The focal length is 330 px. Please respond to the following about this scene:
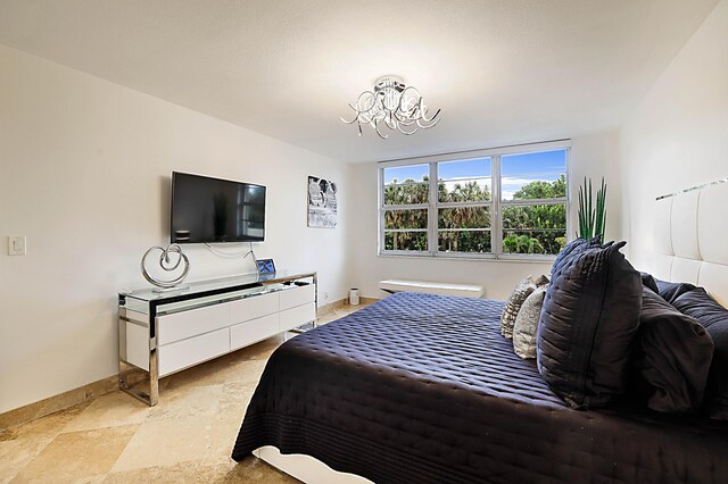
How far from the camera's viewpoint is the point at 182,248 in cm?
317

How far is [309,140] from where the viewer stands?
423 centimetres

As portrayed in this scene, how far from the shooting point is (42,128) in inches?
89.2

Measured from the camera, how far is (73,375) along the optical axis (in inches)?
94.6

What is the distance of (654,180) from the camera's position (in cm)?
263

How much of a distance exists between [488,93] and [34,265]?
144 inches

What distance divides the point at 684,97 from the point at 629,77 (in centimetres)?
55

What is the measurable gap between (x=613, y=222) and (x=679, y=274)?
2350 mm

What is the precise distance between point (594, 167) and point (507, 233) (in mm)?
1304

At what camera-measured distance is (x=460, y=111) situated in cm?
324

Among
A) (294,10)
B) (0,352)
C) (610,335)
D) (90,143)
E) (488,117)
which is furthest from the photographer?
(488,117)

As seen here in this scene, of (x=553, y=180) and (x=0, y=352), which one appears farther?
(x=553, y=180)

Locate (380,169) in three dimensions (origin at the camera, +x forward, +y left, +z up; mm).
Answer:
(5625, -283, 1239)

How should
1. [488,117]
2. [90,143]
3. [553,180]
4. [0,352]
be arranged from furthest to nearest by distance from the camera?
[553,180] → [488,117] → [90,143] → [0,352]

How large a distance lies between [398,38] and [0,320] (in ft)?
10.1

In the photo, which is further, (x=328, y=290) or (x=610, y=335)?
(x=328, y=290)

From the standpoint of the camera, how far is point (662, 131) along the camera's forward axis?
2469 mm

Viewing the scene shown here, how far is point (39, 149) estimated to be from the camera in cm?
225

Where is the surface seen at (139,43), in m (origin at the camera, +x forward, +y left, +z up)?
(2.08, 1.42, 1.26)

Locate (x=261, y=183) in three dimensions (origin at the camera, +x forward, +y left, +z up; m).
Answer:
(3.98, 1.25, 0.71)

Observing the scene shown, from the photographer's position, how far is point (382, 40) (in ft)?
6.67

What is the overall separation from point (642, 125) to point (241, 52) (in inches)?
134

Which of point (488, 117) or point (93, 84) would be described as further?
point (488, 117)
